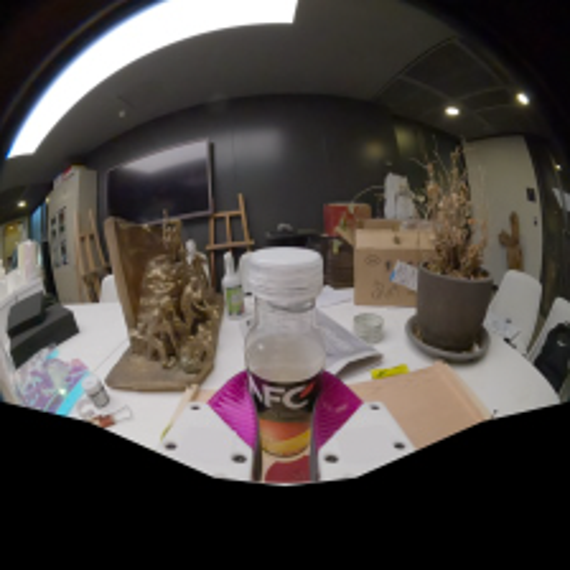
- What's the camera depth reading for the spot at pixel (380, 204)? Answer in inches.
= 92.3
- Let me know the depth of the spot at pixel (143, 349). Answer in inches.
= 18.6
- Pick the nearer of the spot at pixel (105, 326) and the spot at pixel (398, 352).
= spot at pixel (398, 352)
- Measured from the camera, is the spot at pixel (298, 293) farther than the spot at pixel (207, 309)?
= Nope
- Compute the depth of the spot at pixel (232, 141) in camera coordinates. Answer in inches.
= 80.8
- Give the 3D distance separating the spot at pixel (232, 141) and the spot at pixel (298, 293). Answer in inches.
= 102.1
